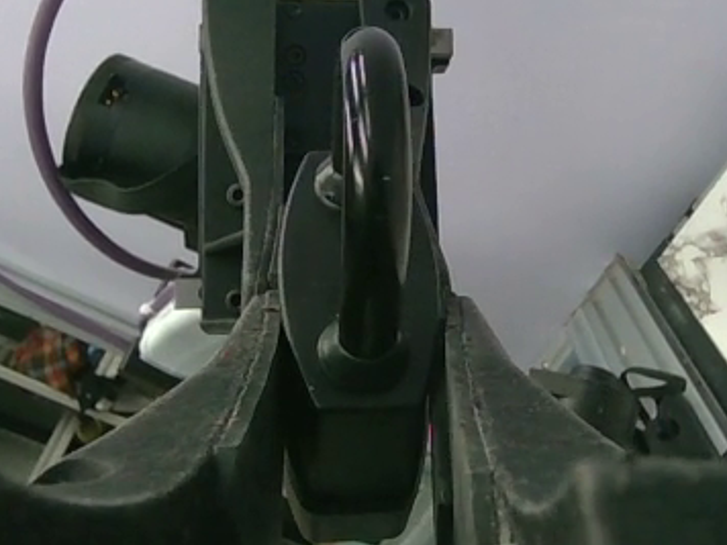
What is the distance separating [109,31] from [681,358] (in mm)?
545

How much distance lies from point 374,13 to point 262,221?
0.083 meters

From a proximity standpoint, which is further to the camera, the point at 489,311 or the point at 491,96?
the point at 489,311

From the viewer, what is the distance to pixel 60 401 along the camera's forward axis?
8.219 feet

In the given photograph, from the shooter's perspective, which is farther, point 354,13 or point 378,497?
point 354,13

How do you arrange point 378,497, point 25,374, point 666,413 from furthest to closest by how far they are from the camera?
point 25,374 → point 666,413 → point 378,497

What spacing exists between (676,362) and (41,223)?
579 millimetres

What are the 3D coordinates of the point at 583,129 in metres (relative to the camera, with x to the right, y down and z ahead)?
(0.203, -0.132, 0.722)

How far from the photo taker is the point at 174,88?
0.313m

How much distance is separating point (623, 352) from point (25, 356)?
2155mm

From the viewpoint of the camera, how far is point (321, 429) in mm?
122

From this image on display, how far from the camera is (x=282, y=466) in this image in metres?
0.105

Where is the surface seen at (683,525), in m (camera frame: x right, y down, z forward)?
(0.013, 0.010, 0.032)

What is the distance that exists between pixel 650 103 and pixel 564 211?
13.0 cm

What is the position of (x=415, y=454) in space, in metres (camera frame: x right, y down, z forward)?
(0.008, 0.028, 0.126)

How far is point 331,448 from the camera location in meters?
0.124

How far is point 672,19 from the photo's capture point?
2.199 ft

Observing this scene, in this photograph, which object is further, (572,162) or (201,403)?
(572,162)

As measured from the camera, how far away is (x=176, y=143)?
1.004 ft

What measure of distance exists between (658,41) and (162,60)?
434mm

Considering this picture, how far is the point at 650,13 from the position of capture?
0.669m

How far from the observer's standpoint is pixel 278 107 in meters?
0.208

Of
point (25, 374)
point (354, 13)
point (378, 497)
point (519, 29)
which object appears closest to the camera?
point (378, 497)
